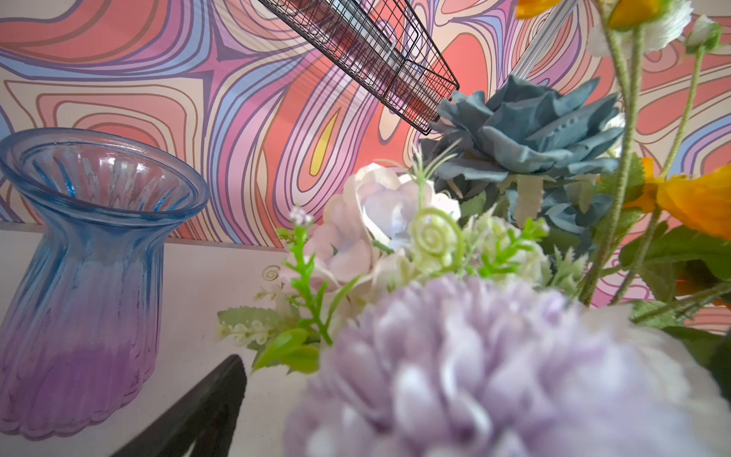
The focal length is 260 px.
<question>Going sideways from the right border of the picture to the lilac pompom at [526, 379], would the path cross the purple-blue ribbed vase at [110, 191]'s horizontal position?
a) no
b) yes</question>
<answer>a)</answer>
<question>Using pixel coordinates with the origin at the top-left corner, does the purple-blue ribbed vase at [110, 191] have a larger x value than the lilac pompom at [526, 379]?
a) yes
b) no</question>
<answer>b)</answer>
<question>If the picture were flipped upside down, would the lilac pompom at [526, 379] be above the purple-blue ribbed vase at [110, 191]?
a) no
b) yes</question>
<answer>b)</answer>
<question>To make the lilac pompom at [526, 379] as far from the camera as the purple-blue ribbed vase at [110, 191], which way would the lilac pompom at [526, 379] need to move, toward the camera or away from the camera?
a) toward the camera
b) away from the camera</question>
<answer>b)</answer>
